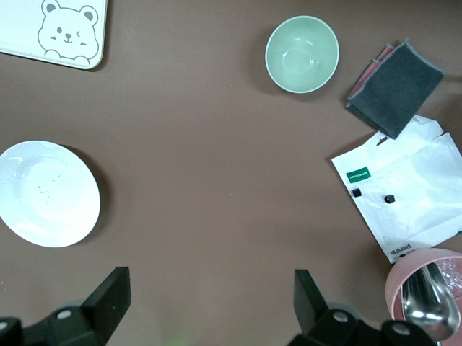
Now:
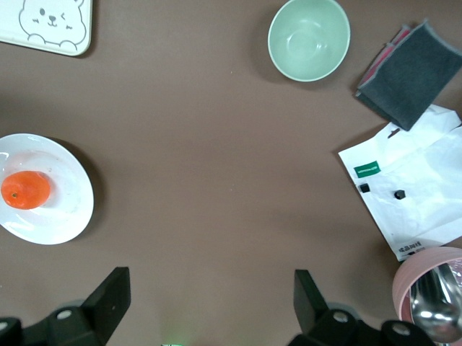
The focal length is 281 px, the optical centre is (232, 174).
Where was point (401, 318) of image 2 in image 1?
[394, 319]
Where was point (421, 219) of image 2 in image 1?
[411, 222]
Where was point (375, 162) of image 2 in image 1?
[366, 168]
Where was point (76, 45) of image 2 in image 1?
[89, 59]
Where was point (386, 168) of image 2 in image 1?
[376, 173]
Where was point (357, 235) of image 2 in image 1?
[351, 238]
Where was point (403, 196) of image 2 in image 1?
[393, 200]
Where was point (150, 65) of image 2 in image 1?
[157, 78]
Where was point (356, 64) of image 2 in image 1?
[345, 78]
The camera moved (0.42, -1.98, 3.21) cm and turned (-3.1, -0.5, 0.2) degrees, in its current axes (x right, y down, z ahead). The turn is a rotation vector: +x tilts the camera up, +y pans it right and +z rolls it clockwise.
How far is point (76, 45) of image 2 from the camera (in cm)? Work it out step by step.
Same point in image 1: (89, 59)
Lens distortion: small
Corrected for the turn = (89, 59) rotated by (3.1, 0.5, -0.2) degrees = (88, 42)
Shift in x = 88 - 76 = 12 px
Pixels from centre = 88 - 232 = -144 px
Depth = (focal length × move right - pixels from centre × move ahead) / shift = (281 × 0.42 - (-144) × 3.21) / 12 = (118.02 - (-462.24)) / 12 = 580.26 / 12 = 48.4 cm
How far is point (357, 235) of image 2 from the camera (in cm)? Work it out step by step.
Same point in image 1: (351, 238)
Lens distortion: small
Corrected for the turn = (351, 238) rotated by (3.1, 0.5, -0.2) degrees = (353, 222)
Shift in y = 222 - 235 = -13 px
Pixels from centre = 222 - 174 = 48 px
Depth = (focal length × move down - pixels from centre × move ahead) / shift = (281 × (-1.98) - 48 × 3.21) / (-13) = (-556.38 - 154.08) / (-13) = -710.46 / (-13) = 54.7 cm
